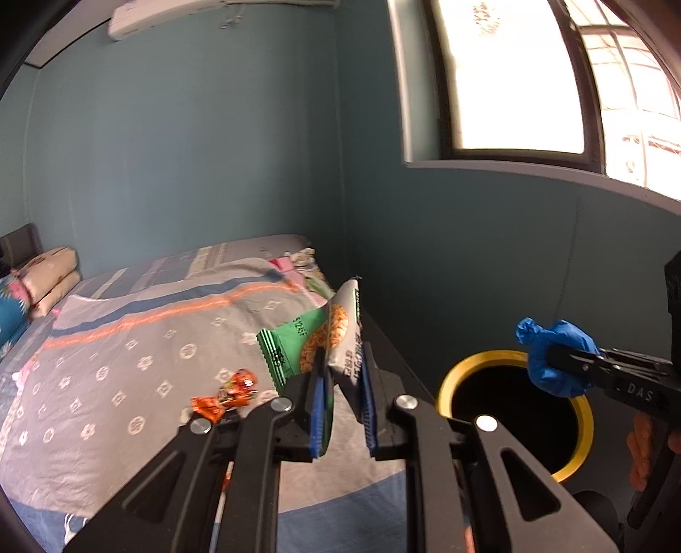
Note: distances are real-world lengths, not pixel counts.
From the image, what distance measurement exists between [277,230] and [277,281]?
93.3 cm

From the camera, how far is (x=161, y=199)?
1.323m

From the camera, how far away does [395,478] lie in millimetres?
274

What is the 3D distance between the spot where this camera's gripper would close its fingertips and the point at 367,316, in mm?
1452

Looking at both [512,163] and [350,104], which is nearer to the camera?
[512,163]

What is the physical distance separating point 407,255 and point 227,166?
1205 mm

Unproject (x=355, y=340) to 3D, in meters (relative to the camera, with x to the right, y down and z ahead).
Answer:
(0.006, 0.022, 0.110)

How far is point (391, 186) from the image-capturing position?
102.5 centimetres

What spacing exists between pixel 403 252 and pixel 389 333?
1.531 ft

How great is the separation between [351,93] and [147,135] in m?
1.313

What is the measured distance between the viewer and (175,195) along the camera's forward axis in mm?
1346

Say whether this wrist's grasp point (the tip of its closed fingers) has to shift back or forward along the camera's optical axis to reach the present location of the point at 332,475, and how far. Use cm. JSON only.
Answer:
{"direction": "forward", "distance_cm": 15.9}

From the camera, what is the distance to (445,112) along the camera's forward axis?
0.782 m

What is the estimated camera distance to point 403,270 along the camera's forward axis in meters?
1.066

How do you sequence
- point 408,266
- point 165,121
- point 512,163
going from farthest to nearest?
point 165,121 > point 408,266 > point 512,163

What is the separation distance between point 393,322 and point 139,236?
66.66 inches

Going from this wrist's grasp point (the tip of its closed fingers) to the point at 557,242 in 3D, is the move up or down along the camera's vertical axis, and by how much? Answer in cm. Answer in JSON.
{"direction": "up", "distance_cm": 12.8}

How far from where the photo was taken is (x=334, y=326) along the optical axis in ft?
0.381

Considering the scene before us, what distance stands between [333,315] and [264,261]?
32.10 inches

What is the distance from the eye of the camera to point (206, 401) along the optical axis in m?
0.367

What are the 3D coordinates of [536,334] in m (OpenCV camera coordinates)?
(0.161, 0.037, 0.170)

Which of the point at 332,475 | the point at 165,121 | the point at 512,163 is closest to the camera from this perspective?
the point at 332,475

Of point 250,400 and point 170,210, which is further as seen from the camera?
point 170,210

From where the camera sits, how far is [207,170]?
4.439 feet

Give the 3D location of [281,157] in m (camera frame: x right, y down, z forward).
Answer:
(-0.366, -0.820, 1.456)

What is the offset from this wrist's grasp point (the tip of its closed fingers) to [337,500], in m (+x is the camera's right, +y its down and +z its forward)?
(-0.004, 0.232, 0.122)

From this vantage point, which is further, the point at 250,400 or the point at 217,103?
the point at 217,103
